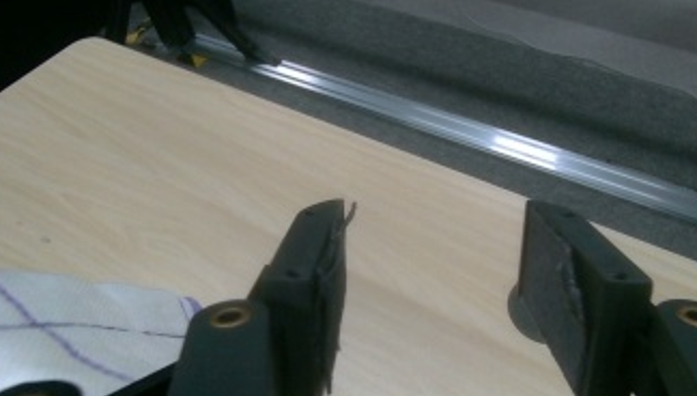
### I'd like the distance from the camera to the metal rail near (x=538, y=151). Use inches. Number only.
45.2

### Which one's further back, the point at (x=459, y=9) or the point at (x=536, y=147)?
point at (x=459, y=9)

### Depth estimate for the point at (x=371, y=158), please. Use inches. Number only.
15.9

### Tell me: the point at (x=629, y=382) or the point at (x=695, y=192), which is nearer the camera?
point at (x=629, y=382)

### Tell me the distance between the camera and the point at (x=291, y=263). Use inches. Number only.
2.9

